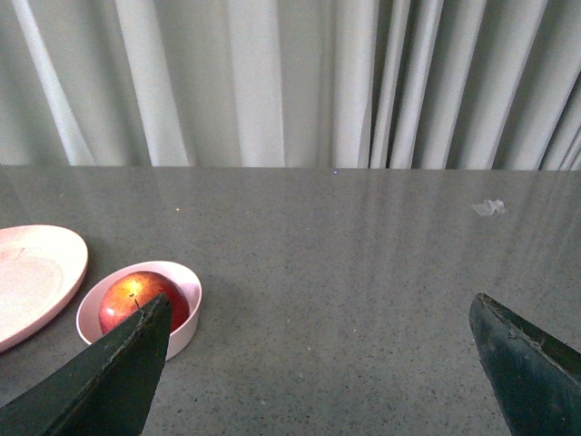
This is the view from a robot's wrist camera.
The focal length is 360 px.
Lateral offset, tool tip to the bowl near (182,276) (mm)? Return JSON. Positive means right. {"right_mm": -133}
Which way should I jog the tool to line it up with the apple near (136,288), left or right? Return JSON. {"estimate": "left"}
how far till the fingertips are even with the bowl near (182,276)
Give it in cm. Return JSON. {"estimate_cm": 25.2}
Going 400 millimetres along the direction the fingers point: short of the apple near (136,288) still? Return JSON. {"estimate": false}
